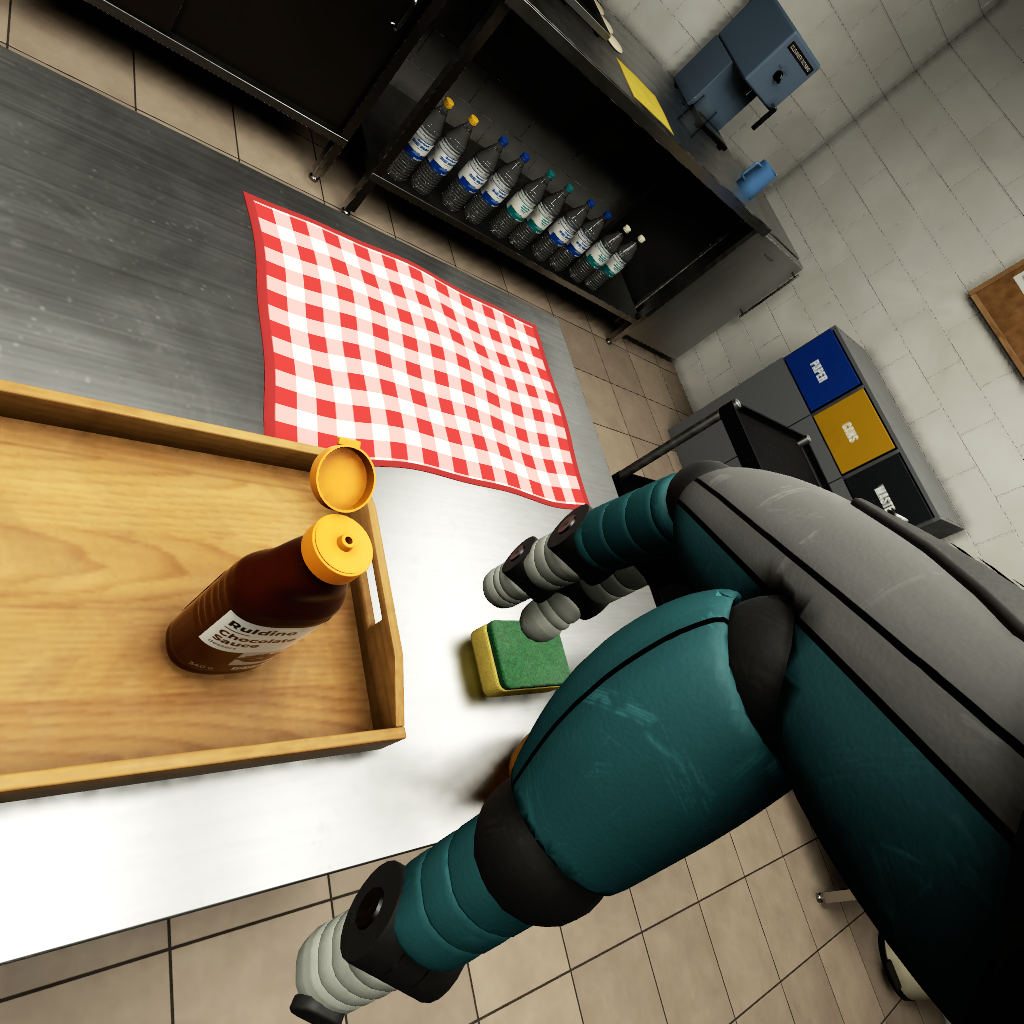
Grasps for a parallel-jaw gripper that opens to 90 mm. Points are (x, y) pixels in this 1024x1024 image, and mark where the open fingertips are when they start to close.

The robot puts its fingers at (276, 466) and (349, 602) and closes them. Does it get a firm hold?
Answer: Yes

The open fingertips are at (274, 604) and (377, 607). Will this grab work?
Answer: No

